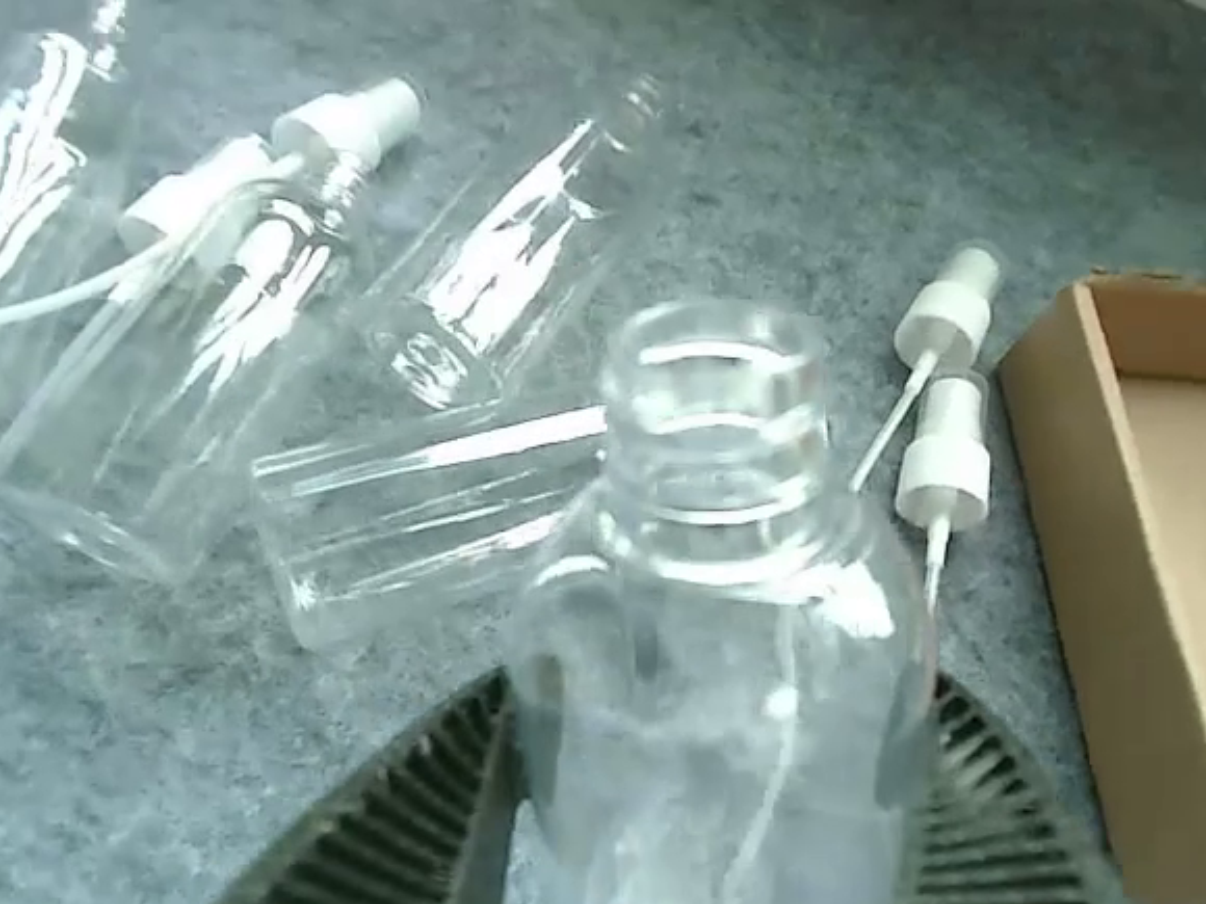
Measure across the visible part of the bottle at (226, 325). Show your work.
Physical span ≈ 14.4 cm
Endpoints: (84, 552), (376, 87)
Span in pixels = √((376 − 84)² + (552 − 87)²) = 549 px
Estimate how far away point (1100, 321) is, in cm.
26.1
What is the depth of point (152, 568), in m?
0.21
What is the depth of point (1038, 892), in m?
0.08
